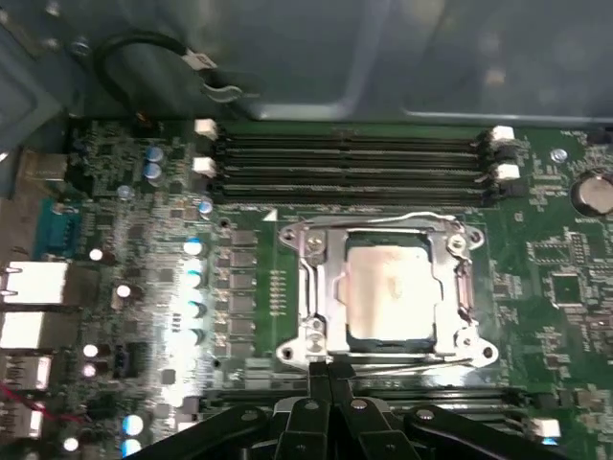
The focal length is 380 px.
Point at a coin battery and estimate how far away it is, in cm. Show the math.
Location: (594, 192)
Endpoints: (590, 169), (590, 216)
Size in pixels = 216 − 169 = 47 px
Physical size ≈ 2.5 cm
Depth = focal length × physical size ÷ size in pixels = 380 × 2.5 ÷ 47 = 20.2 cm
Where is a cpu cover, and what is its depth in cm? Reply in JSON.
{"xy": [322, 287], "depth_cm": 17.8}
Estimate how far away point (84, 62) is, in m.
0.154
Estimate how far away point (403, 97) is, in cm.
18.5
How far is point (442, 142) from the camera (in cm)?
20.1
